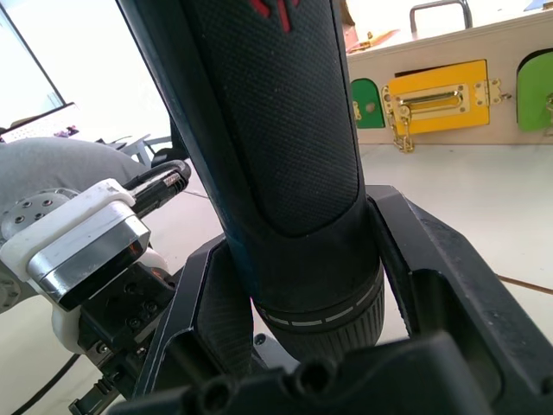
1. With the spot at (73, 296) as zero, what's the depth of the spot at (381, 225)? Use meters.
That's about -0.048 m.
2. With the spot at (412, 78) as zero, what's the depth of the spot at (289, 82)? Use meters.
That's about -0.327 m.
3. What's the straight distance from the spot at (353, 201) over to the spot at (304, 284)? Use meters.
They're about 0.021 m apart.
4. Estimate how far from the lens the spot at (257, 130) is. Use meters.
Roughly 0.058 m from the viewpoint.
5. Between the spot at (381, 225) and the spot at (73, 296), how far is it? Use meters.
It's about 0.110 m.
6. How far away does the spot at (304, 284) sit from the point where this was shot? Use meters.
It's 0.076 m away.
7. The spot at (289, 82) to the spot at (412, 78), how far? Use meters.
It comes to 0.381 m.
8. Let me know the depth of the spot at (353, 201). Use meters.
0.072 m, roughly.
